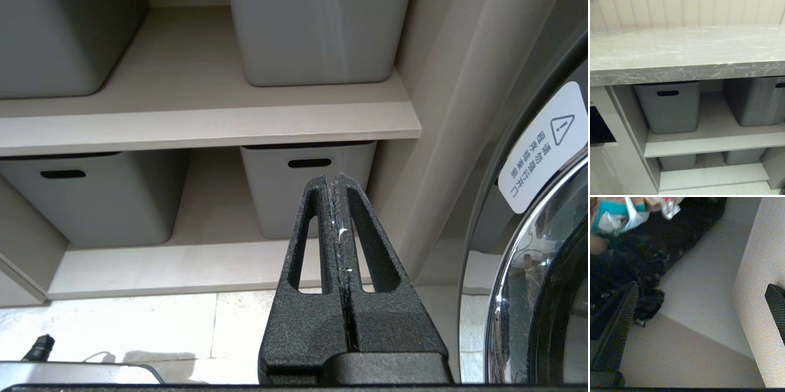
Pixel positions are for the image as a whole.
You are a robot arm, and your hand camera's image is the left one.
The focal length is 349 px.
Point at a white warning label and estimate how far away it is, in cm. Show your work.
Position in the image: (545, 144)
Edge pixels: (502, 196), (584, 103)
Span in the image = sqrt((584 - 502)**2 + (196 - 103)**2) = 124 px
Real span ~ 8.4 cm
Depth = focal length * real span / span in the image = 349 * 8.4 / 124 = 23.6 cm
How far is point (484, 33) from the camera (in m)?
0.30
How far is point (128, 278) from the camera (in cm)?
75.4
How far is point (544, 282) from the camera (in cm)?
23.3
